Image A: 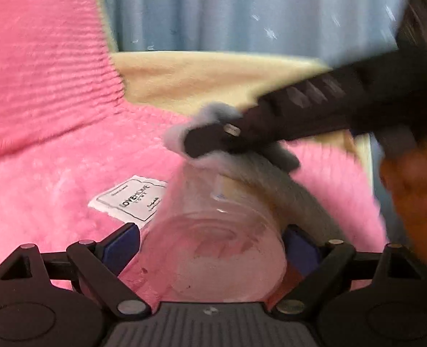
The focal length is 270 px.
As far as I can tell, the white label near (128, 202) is 11 inches from the camera.
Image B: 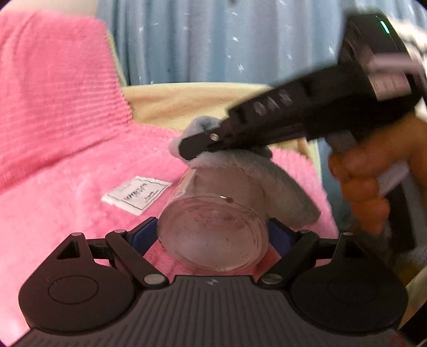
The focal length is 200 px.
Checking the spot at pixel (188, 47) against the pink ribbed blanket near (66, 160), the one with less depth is the pink ribbed blanket near (66, 160).
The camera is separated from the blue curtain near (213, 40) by 23 inches.
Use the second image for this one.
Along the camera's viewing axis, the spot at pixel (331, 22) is 18 inches out.
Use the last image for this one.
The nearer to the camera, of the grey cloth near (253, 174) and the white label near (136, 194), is the grey cloth.
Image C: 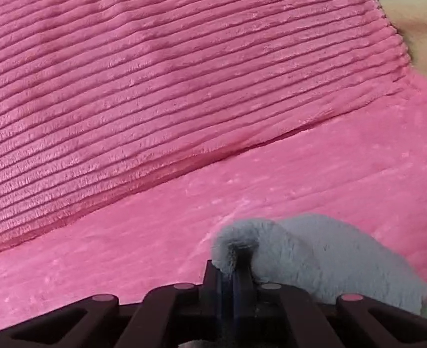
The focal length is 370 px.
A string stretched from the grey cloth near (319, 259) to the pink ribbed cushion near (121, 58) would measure 17 inches.
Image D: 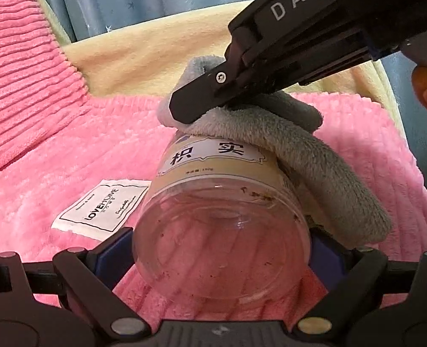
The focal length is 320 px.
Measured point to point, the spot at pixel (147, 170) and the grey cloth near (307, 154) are 8 inches apart.
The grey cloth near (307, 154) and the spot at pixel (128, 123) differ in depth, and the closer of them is the grey cloth near (307, 154).
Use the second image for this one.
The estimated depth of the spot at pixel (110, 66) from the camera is 21 inches.
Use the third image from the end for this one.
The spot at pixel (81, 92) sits 16 inches from the camera.
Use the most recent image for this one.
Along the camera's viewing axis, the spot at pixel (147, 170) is 13 inches out.
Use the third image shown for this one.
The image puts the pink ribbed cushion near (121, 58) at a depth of 19 inches.
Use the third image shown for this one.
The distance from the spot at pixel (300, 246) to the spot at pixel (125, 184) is 17 inches.
